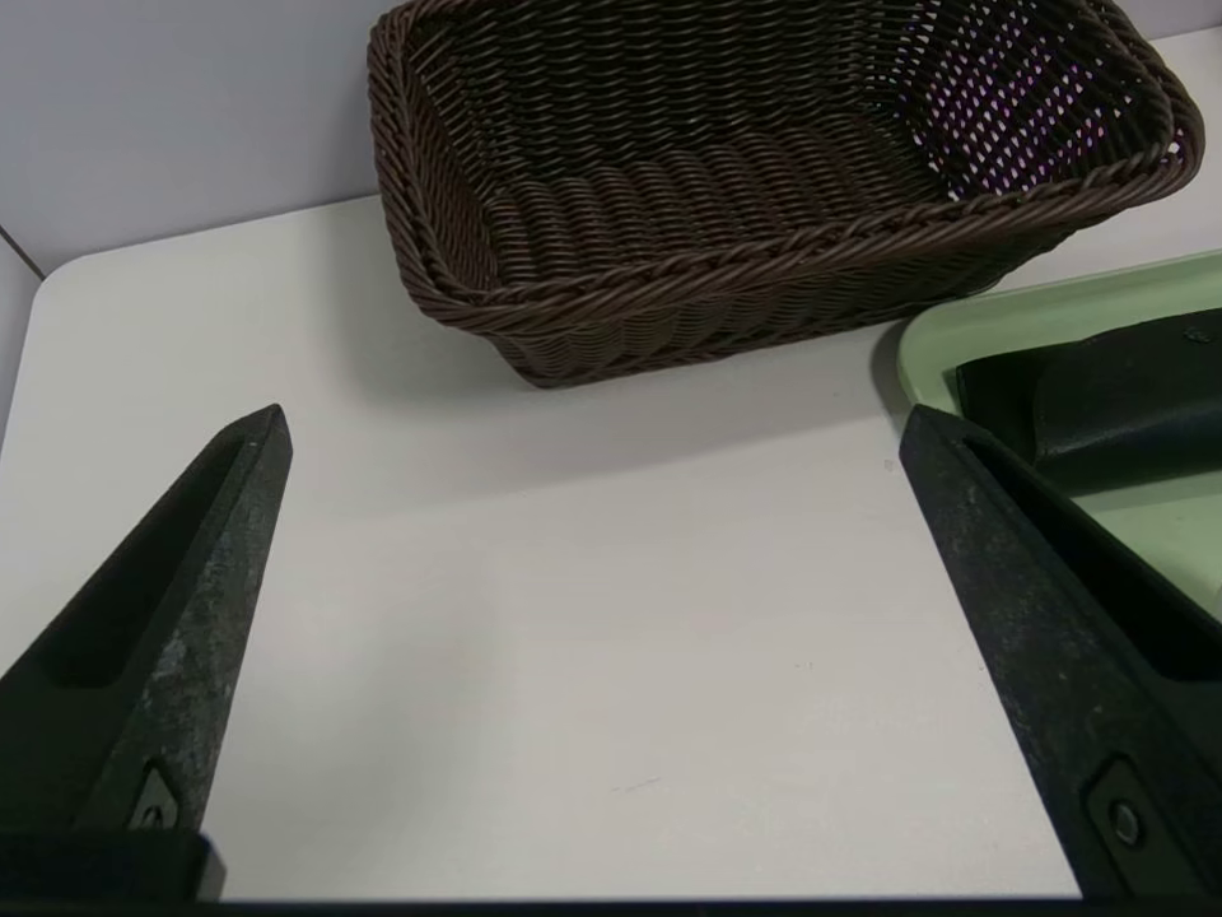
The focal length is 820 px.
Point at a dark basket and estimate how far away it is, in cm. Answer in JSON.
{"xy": [770, 164], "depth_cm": 43.2}
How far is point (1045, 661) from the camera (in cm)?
8.7
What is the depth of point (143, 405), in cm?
41.5
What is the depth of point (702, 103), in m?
0.43
